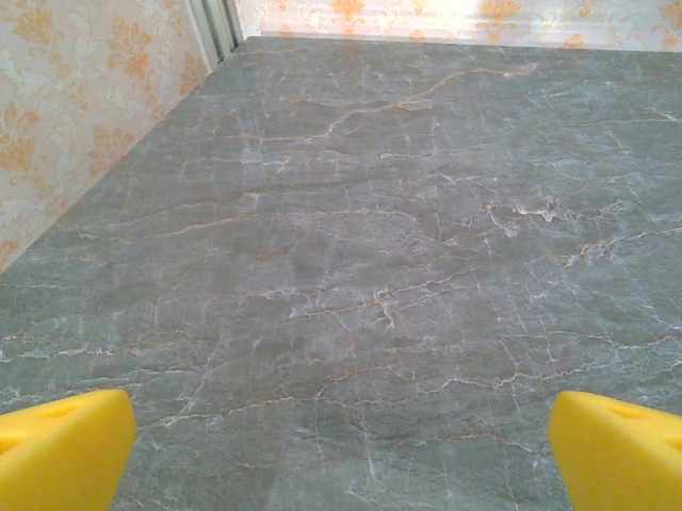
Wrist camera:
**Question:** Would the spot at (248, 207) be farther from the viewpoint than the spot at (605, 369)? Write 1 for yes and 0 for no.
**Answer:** 1

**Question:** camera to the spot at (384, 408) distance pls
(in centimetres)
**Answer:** 17.2 cm.

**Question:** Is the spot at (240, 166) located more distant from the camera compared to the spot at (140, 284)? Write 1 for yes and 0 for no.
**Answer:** 1

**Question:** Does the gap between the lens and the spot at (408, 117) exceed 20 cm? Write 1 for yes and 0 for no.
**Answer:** 1

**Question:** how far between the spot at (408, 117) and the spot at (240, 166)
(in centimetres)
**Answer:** 12.9 cm.

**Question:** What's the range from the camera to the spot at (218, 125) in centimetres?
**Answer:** 33.2 cm.

